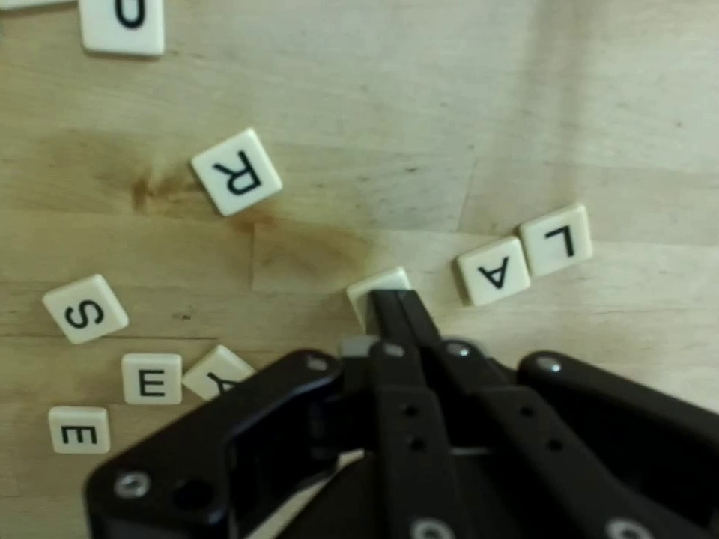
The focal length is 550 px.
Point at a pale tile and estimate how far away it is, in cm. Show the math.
Location: (82, 304)
Opposite edges: (55, 321), (116, 298)
Size in the image = √((116 - 55)² + (321 - 298)²) = 65 px
Physical size ≈ 2.0 cm
Depth = focal length × physical size / size in the image = 550 × 2.0 / 65 = 16.9 cm
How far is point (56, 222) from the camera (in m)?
0.155
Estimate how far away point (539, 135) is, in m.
0.152
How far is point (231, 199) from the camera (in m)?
0.150
